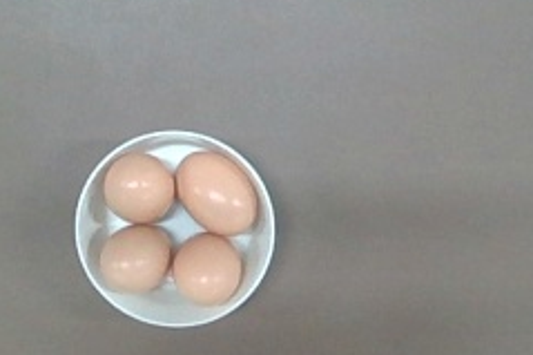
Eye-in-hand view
Before the grasp: does the egg at (212, 186) fit within a 2 cm grip aperture? Format: JSON

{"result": false}

Could you tell me the width of the bowl at (163, 304), in centimetres? Format: JSON

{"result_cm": 12.0}

